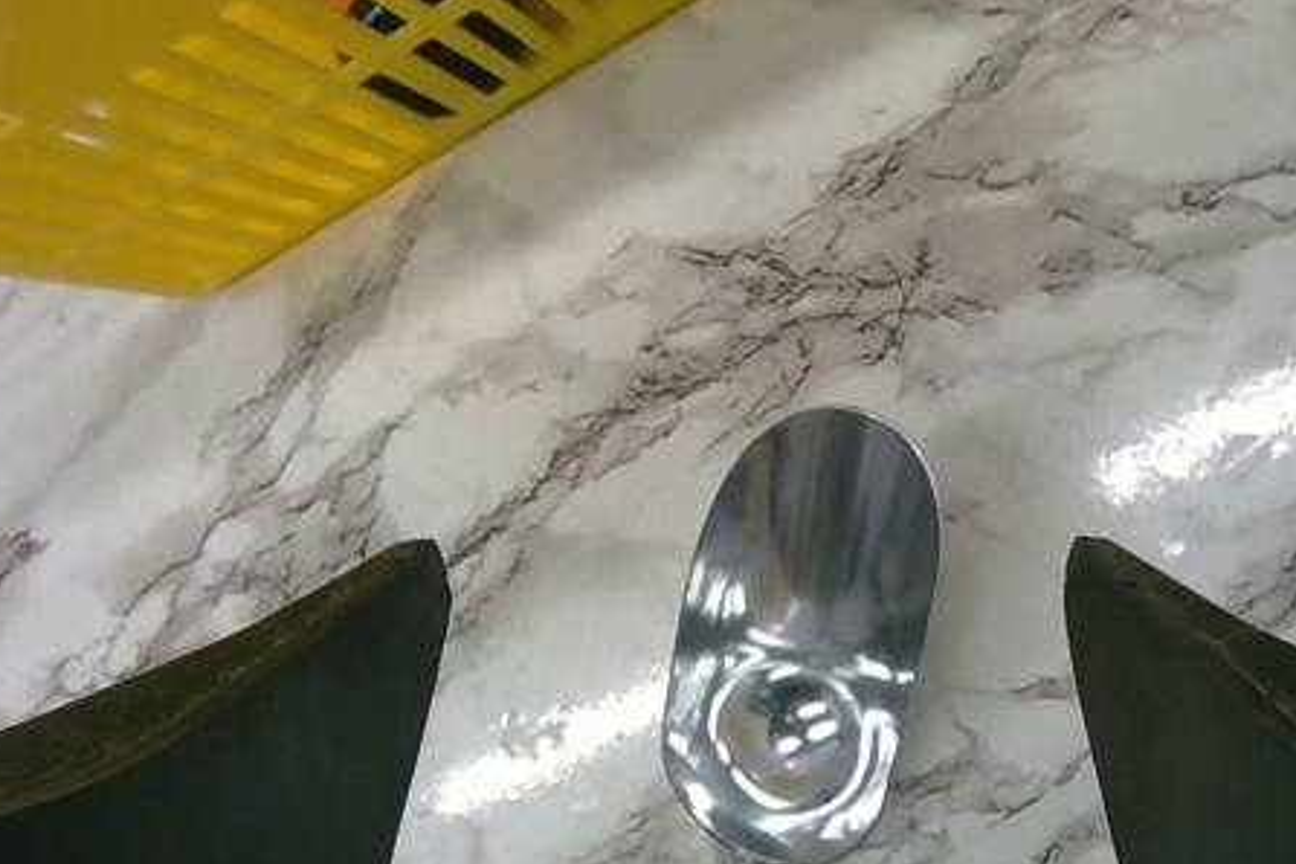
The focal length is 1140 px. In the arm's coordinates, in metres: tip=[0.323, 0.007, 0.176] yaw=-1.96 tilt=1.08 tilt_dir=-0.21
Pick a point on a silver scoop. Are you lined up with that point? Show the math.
Silver scoop: at (810, 584)
Spot straight below the gripper: (929, 590)
Error right in the picture ≈ -0.029 m
Error up in the picture ≈ 0.002 m
Picture right, in the arm's axes = (cos(yaw), sin(yaw)) = (cos(-1.96), sin(-1.96)) = (-0.379, -0.925)
Picture up, in the arm's axes = (-sin(yaw), cos(yaw)) = (0.925, -0.379)
Move = error right · picture right + error up · picture up = -0.029 · (-0.379, -0.925) + 0.002 · (0.925, -0.379) = (0.013, 0.026) m
New position = tip + move = (0.323, 0.007) + (0.013, 0.026) = (0.336, 0.033) m
Distance to move = √(0.013² + 0.026²) = 0.029 m
Lined up (within 0.02 m)? 0.029 ≥ 0.02, so no
